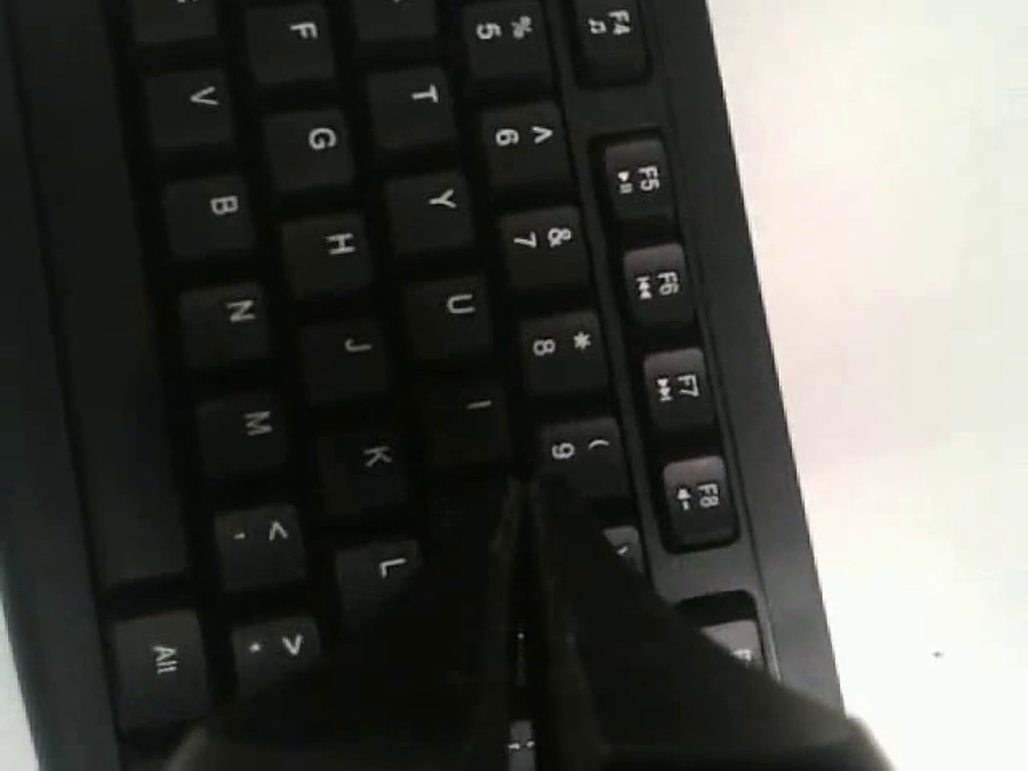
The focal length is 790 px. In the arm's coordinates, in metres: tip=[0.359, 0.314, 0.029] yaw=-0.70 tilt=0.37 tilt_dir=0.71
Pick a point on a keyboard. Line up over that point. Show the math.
Keyboard: pixel (323, 241)
Where the gripper would land: (512, 544)
Offset right in the image: about -0.034 m
Offset up in the image: about 0.053 m
Image right, in the arm's axes = (cos(yaw), sin(yaw)) = (cos(-0.70), sin(-0.70)) = (0.765, -0.644)
Image up, in the arm's axes = (-sin(yaw), cos(yaw)) = (0.644, 0.765)
Move = offset right * image right + offset up * image up = -0.034 * (0.765, -0.644) + 0.053 * (0.644, 0.765) = (0.008, 0.062) m
Target = tip + move = (0.359, 0.314) + (0.008, 0.062) = (0.367, 0.376) m
Distance to move = sqrt(0.008^2 + 0.062^2) = 0.063 m
Lined up before the move (within 0.02 m)? 0.063 >= 0.02, so no
